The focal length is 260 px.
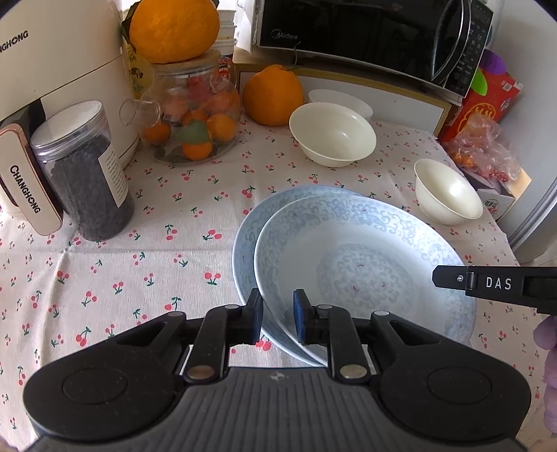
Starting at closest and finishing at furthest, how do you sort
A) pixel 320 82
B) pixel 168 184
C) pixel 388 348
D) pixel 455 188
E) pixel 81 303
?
pixel 388 348 → pixel 81 303 → pixel 168 184 → pixel 455 188 → pixel 320 82

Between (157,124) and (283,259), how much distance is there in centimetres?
20.8

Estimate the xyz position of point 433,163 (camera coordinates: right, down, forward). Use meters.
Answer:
(0.222, -0.103, 0.305)

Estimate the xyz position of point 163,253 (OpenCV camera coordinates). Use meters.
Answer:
(-0.098, 0.015, 0.210)

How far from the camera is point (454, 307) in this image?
0.500 ft

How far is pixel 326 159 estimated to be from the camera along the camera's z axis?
28.0cm

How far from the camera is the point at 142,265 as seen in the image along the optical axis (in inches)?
7.87

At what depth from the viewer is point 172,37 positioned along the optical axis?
0.545ft

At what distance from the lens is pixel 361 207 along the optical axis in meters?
0.21

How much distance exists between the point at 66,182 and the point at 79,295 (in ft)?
0.31

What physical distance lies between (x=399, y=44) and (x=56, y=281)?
0.56 meters

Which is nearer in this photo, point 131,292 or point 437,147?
point 131,292

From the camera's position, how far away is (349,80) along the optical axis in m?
0.40

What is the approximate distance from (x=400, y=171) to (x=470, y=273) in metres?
0.25

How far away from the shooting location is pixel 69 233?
207 mm

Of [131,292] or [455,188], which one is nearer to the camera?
[131,292]

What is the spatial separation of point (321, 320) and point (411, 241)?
0.481 feet

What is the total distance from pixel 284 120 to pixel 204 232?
21.7cm

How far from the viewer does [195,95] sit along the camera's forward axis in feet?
0.80

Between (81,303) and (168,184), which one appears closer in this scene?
(81,303)

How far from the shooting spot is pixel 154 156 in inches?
11.17

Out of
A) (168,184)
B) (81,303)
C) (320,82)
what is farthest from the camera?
(320,82)

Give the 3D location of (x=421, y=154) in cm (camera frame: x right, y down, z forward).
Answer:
(26.3, -14.8, 39.8)
